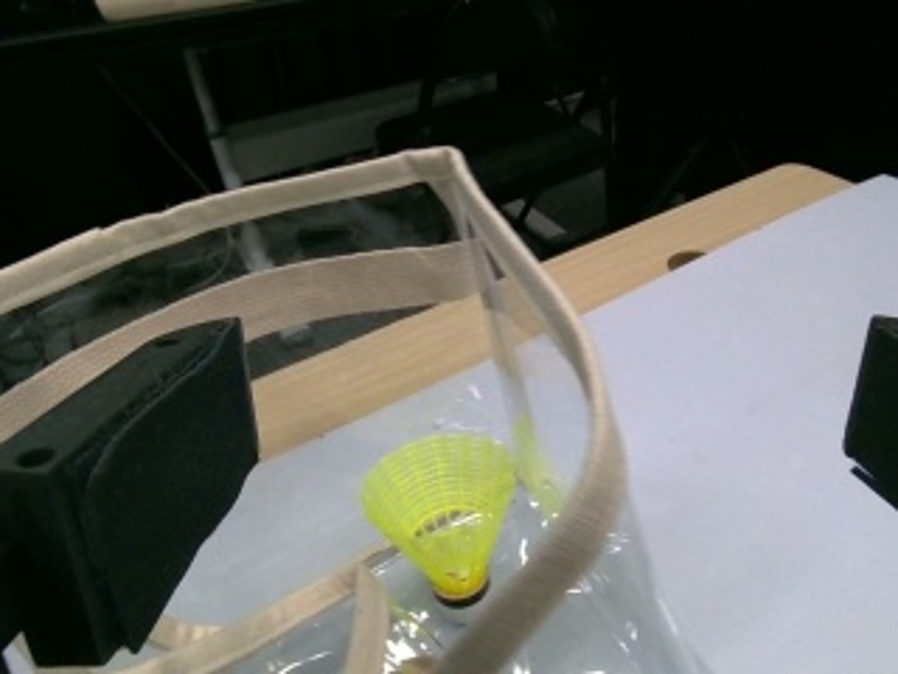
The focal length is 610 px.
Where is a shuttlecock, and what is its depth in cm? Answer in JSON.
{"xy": [439, 484], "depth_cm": 27.1}
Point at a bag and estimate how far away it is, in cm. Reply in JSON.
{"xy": [427, 377], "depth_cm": 42.4}
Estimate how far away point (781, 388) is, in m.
0.389
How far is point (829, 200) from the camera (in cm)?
57.2
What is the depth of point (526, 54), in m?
1.071
